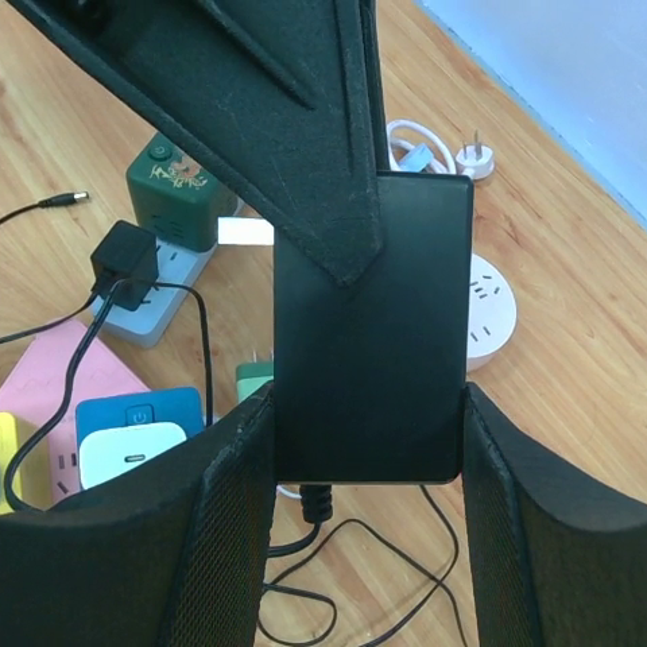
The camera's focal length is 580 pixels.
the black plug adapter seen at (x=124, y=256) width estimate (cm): 4.1
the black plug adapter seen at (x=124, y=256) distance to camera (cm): 35.1
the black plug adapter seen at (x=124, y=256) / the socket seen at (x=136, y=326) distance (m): 0.054
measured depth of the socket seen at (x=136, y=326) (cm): 38.3
